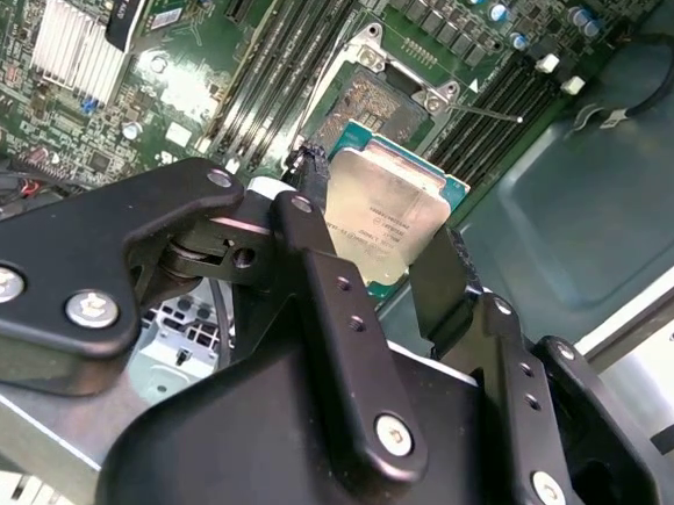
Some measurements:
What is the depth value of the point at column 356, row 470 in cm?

6.0 centimetres

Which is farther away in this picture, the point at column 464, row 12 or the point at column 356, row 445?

the point at column 464, row 12

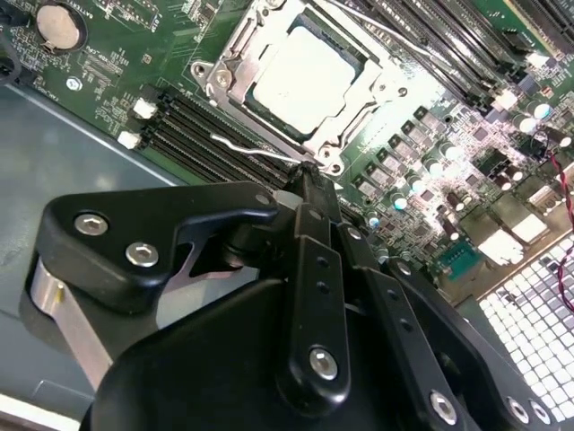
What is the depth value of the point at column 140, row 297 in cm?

7.2 centimetres

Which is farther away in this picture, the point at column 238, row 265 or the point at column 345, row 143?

the point at column 345, row 143

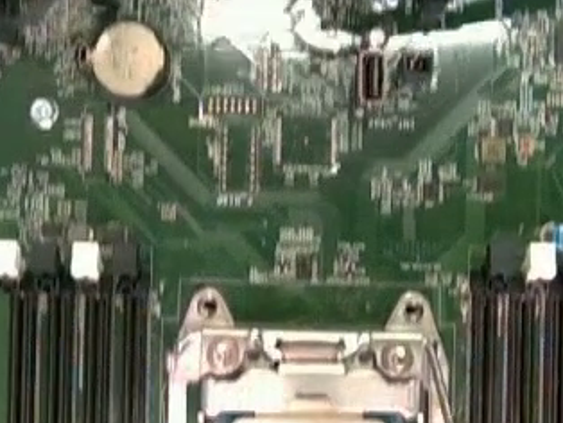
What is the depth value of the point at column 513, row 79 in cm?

19.8 centimetres

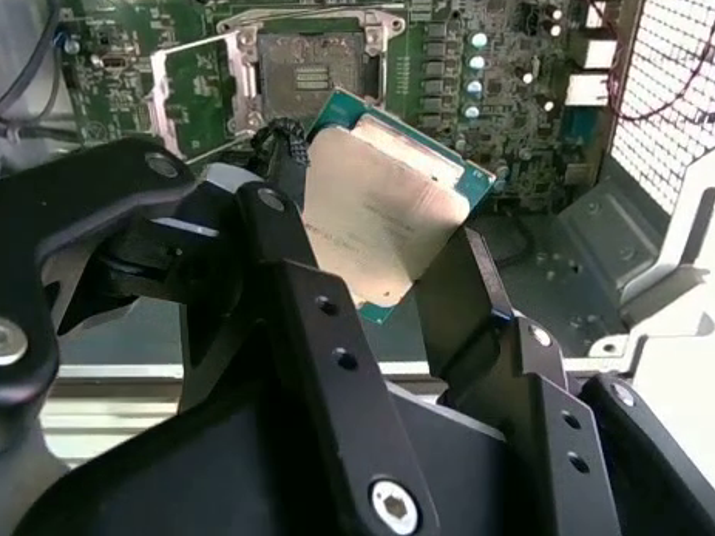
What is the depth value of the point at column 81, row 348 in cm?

27.6 centimetres

